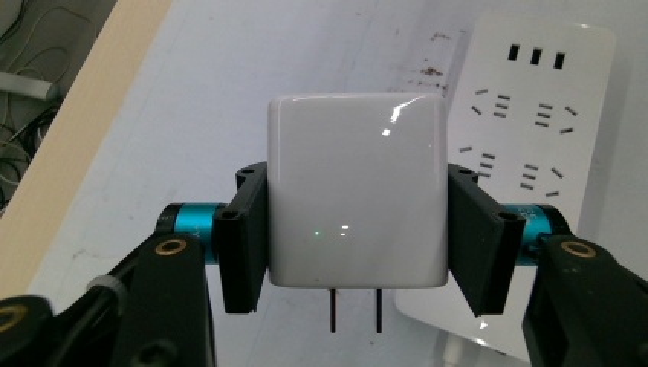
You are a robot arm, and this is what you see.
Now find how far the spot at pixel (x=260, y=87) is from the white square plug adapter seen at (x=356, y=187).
I get 8.8 inches.
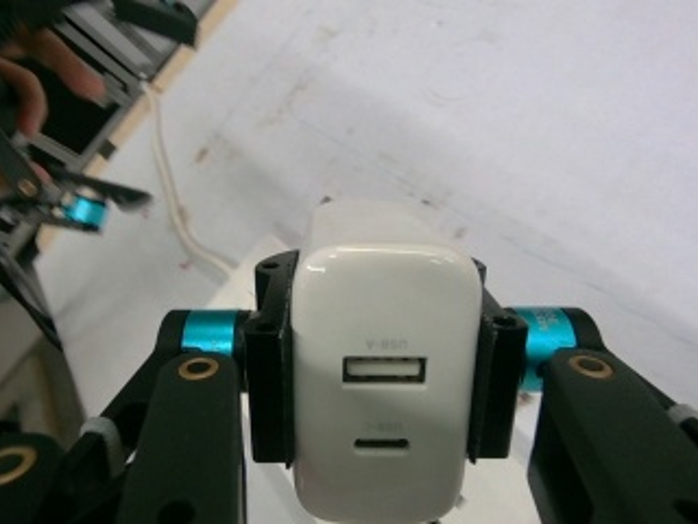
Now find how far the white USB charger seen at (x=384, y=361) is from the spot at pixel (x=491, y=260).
I get 7.6 inches.
